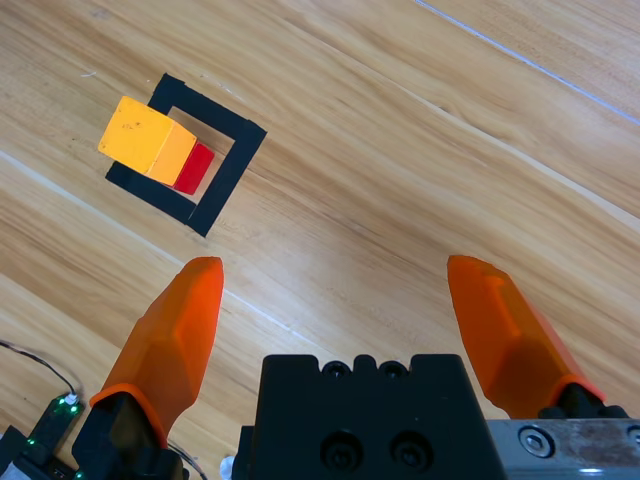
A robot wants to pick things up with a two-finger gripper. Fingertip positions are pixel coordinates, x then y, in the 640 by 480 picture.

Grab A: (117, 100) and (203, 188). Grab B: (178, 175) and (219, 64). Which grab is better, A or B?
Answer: A

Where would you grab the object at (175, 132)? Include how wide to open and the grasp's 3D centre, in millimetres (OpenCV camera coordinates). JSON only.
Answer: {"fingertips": [[149, 204], [168, 93]], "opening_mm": 80, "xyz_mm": [-114, -71, 277]}

